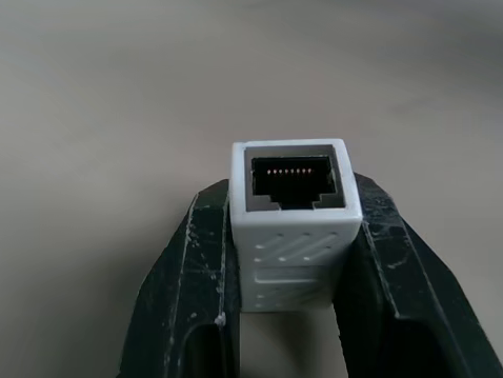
The white coupler, length end to end, in m? 0.033
Give me the width of the white coupler, please. I need it in m. 0.021
Depth reading at the white coupler, in m? 0.069
